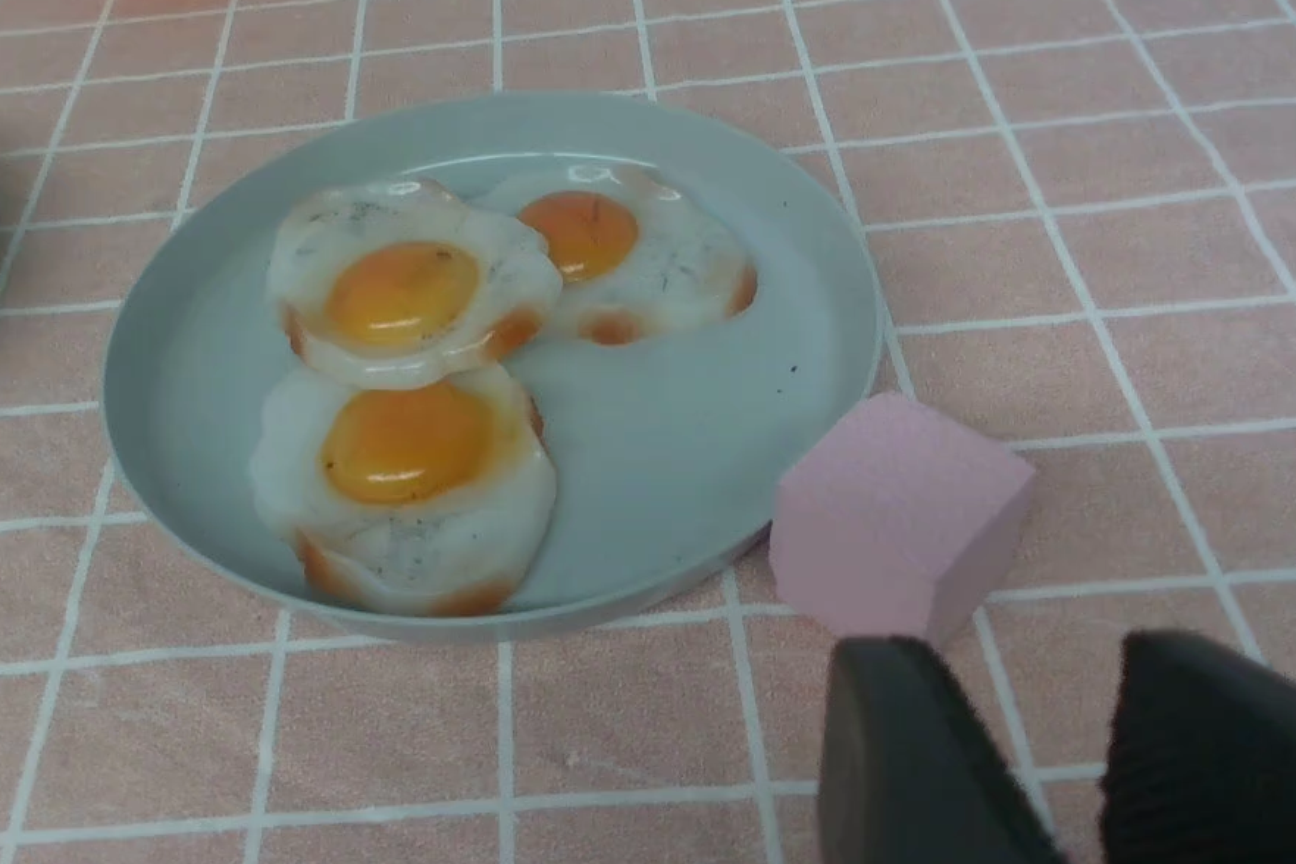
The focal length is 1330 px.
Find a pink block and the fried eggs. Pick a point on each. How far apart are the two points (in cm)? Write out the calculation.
Pink block: pixel (894, 513), depth ≈ 24.4 cm
Fried eggs: pixel (403, 303), depth ≈ 32.6 cm
Offset across the image ≈ 10.5 cm
Depth offset = 32.6 - 24.4 = 8.2 cm
Distance = √(offset across the image² + depth offset²) = √(10.5² + 8.2²) = 13.3 cm
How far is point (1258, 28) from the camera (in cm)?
39.8
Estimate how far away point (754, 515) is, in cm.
29.0
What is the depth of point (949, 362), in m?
0.317
